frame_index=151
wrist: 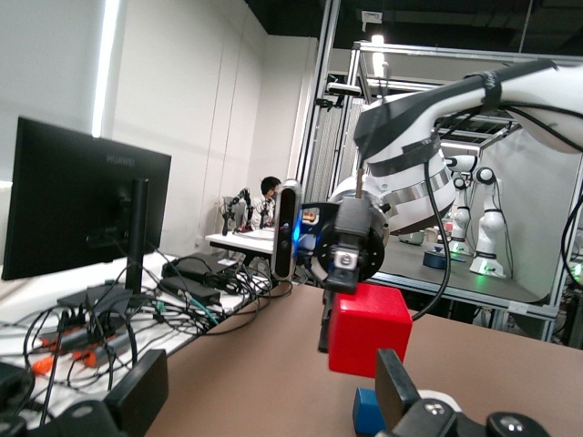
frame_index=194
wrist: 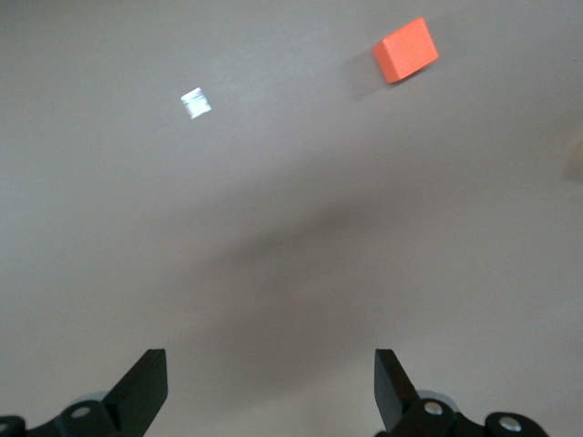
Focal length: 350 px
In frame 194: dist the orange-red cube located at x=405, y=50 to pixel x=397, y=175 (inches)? 6.1
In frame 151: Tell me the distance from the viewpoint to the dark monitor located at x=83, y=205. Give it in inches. 32.6
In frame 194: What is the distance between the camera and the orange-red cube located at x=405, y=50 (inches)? 15.9
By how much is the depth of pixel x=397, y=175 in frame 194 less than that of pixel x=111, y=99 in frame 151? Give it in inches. 83.8
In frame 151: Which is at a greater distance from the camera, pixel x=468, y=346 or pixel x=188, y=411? pixel x=468, y=346
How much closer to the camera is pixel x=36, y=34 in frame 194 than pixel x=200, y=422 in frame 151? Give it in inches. 4.8
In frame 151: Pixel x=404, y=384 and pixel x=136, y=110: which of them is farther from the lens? pixel x=136, y=110
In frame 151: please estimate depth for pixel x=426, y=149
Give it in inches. 19.4
